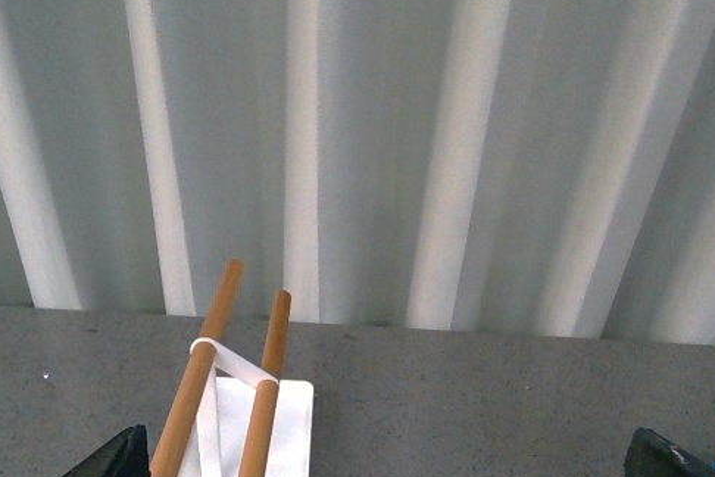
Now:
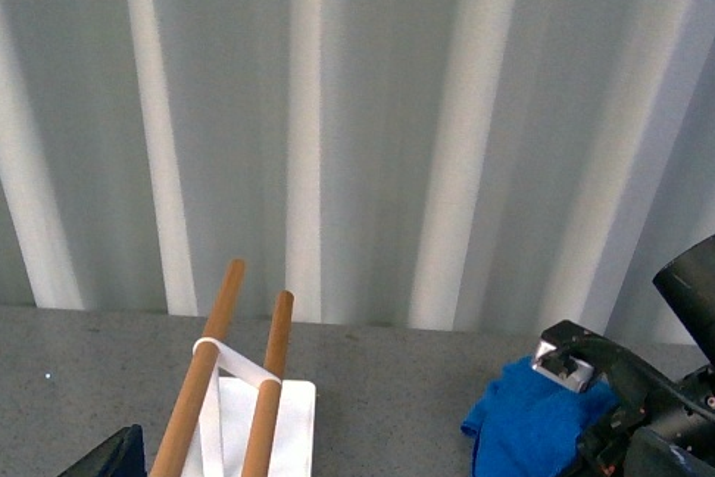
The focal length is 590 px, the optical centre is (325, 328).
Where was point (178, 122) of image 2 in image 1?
[176, 123]
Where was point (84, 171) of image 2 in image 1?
[82, 172]
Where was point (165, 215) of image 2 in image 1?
[163, 216]
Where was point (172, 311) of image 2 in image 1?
[170, 311]
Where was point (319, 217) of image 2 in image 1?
[317, 217]
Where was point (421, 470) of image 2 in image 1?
[419, 470]
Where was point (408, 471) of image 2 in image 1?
[406, 471]
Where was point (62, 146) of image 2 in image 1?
[60, 147]
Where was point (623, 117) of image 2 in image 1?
[620, 116]
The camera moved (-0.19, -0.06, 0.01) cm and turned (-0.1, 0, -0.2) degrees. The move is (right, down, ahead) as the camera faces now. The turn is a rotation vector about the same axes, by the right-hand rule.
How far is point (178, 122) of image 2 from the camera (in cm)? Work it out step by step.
Same point in image 1: (176, 123)
Lens distortion: small
With the camera's turn undone = (176, 123) rotated by (0.1, 0, 0.2) degrees = (177, 121)
Shift in x = 177 - 178 = -1 px, too small to triangulate
Depth ~ 55.1 cm
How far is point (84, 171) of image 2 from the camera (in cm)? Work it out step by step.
Same point in image 1: (82, 172)
Lens distortion: small
With the camera's turn undone = (82, 172) rotated by (0.1, 0, 0.2) degrees = (82, 170)
Shift in x = 82 - 84 = -2 px, too small to triangulate
Depth ~ 62.3 cm
